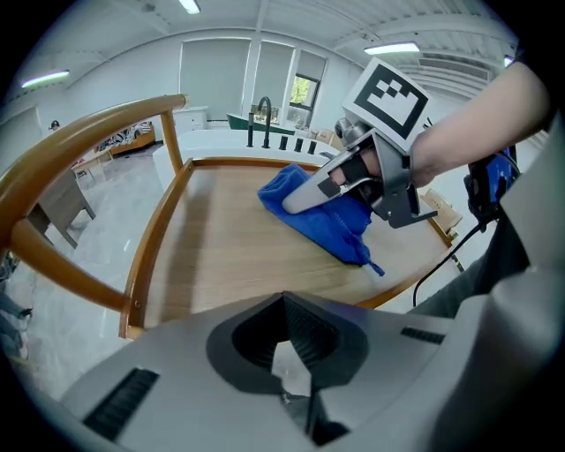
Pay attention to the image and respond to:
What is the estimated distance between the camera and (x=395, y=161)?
3.34 inches

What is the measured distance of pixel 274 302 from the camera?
0.092 meters

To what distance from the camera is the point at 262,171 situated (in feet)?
0.844

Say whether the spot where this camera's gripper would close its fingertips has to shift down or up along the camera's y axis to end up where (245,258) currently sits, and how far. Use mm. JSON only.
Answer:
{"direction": "up", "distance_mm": 20}

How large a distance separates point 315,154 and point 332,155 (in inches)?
5.05

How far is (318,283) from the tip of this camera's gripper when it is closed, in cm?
3.7

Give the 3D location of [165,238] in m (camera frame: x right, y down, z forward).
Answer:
(-0.138, 0.014, 0.129)

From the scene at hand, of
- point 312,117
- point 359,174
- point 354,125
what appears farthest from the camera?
point 312,117

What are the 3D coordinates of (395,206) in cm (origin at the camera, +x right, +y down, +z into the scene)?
(12.0, -2.2, 11.6)

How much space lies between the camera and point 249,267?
0.432 feet

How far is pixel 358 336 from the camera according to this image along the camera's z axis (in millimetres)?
43

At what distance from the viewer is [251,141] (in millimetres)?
693

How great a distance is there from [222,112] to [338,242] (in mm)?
3996

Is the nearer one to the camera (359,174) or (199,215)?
(359,174)

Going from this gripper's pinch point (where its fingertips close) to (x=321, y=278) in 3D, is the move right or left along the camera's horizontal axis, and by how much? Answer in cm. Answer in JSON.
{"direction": "right", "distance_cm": 3.5}

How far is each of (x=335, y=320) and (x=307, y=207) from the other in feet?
0.393

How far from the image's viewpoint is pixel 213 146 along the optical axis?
65.4cm

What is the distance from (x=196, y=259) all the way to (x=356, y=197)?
200mm

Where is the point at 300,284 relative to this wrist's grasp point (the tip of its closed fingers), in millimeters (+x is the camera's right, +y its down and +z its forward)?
(11, 5, 18)

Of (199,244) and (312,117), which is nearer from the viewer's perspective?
(199,244)

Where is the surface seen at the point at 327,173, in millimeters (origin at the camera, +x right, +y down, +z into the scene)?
(45, -52, 121)

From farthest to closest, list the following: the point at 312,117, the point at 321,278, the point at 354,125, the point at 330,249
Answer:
the point at 312,117, the point at 330,249, the point at 321,278, the point at 354,125

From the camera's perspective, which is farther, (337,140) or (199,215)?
(337,140)

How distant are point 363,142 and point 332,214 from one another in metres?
0.085

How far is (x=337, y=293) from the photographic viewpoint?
0.126m

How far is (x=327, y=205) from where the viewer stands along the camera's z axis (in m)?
0.156

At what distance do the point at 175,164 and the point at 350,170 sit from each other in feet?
0.901
